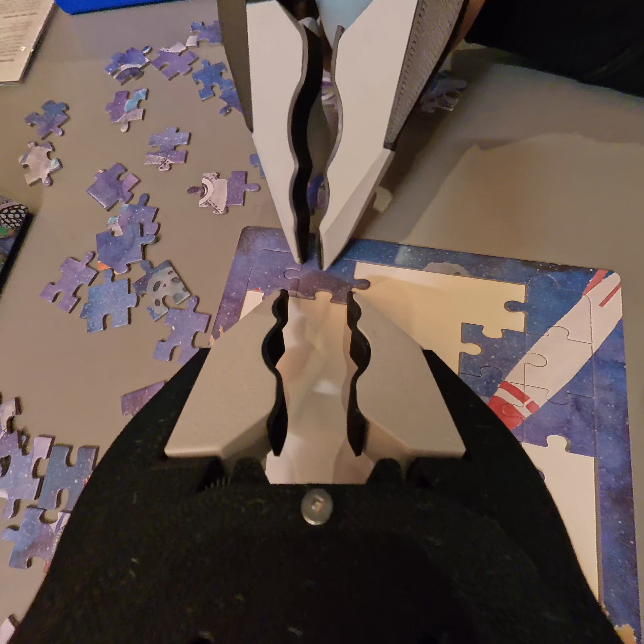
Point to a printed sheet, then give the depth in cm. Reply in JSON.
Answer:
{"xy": [20, 38], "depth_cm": 24.5}

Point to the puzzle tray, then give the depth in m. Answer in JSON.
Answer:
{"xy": [606, 453], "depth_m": 0.126}

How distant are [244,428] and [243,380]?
17 mm

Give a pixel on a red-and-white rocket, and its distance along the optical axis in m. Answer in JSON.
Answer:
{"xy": [557, 355], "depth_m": 0.139}

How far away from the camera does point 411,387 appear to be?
8.0cm

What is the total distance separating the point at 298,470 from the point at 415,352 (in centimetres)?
9.1

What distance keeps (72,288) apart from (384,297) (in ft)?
0.663

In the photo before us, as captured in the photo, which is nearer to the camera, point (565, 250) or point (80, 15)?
point (565, 250)

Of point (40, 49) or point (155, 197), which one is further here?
point (40, 49)

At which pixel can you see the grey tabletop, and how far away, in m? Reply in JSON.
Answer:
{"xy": [488, 195], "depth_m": 0.166}

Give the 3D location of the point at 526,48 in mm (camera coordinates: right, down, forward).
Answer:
(132, -177, 175)

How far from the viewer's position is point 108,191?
195mm

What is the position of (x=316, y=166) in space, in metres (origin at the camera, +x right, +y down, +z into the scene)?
(-0.004, -0.103, 0.179)

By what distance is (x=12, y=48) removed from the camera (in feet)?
0.797

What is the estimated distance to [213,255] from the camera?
17.6 cm

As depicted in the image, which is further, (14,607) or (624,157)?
(624,157)

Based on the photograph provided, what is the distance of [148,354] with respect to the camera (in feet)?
0.533

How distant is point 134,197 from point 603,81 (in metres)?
0.323

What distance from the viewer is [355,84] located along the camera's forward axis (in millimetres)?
101

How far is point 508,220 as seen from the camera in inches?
6.32

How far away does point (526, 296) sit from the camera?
0.487ft
